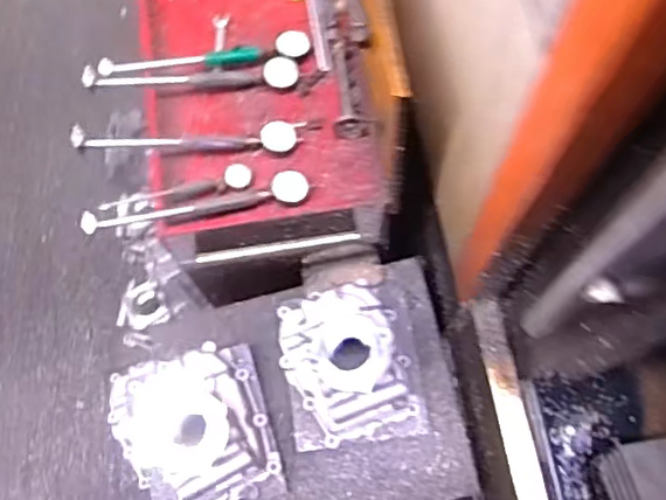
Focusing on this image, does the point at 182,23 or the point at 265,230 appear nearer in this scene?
the point at 265,230

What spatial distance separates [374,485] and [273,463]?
0.167 meters

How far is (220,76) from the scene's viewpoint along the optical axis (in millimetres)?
1151

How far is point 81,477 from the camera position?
1.611 meters

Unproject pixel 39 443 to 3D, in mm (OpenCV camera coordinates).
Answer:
(-697, 460, 1633)

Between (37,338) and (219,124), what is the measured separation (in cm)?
89.5

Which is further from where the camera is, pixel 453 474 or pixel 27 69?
pixel 27 69

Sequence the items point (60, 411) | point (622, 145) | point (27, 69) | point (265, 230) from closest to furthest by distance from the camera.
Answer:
point (622, 145) < point (265, 230) < point (60, 411) < point (27, 69)

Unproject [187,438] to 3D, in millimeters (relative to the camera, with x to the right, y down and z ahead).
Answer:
(-186, 241, 878)

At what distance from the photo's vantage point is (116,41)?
1950mm

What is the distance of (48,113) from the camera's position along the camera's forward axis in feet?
6.203

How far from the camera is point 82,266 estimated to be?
1765 mm

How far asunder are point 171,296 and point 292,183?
587mm

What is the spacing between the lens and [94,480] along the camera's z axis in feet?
5.272

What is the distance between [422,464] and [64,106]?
1.392 metres

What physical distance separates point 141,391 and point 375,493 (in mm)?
406

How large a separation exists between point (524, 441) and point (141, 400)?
1.937 feet

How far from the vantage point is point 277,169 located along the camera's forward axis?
1.129 metres

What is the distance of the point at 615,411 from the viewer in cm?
122.1

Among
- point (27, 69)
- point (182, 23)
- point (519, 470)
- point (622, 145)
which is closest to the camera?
point (622, 145)

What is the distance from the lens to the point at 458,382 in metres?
1.237

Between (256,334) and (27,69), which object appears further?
(27,69)

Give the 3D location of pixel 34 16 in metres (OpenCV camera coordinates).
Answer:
(-0.835, -0.649, 1.959)
